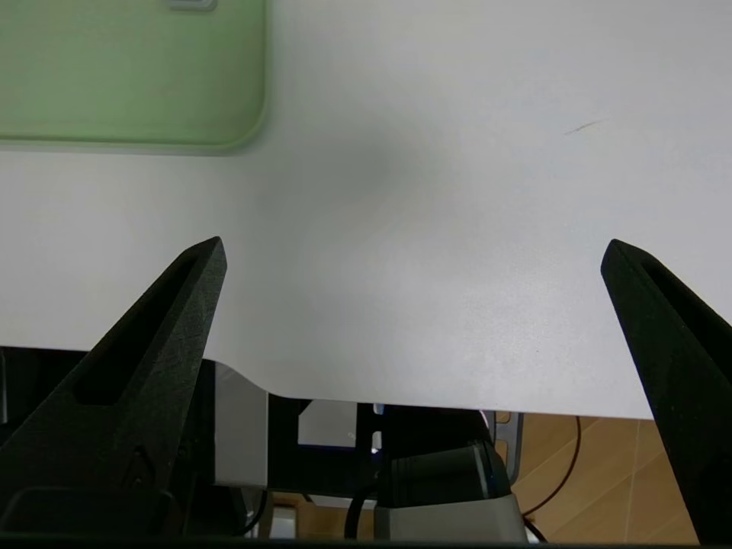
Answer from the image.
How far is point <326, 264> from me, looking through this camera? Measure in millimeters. 333 mm.
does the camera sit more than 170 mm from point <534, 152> Yes.
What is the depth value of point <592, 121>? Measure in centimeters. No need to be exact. 31 cm.
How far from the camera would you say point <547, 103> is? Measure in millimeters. 310 mm.
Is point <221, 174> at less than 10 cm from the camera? No.
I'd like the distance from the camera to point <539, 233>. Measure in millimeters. 319 mm.
